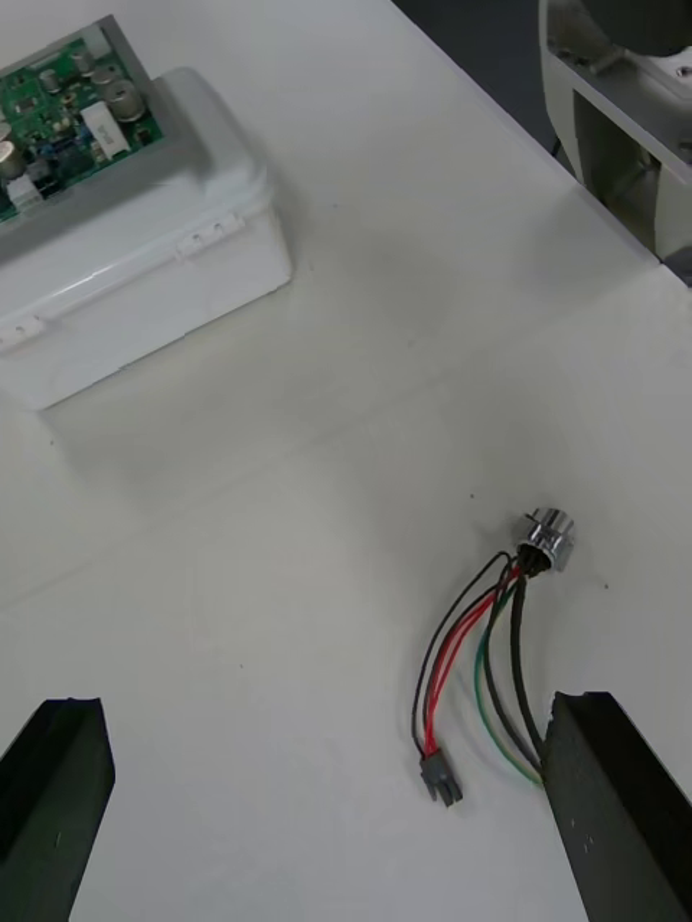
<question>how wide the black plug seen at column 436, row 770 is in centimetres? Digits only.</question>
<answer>1.5</answer>
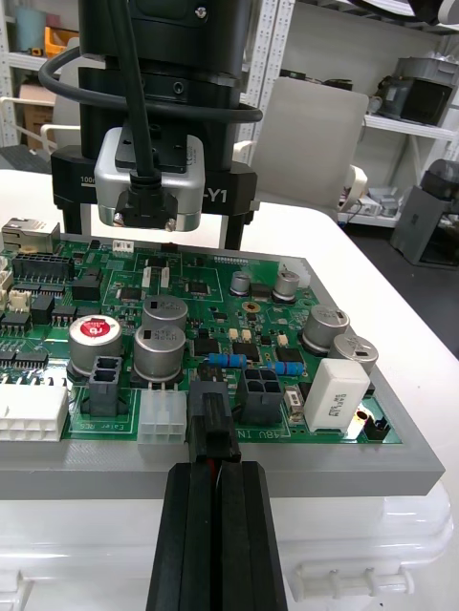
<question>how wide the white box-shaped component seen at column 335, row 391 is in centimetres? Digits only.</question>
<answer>1.6</answer>
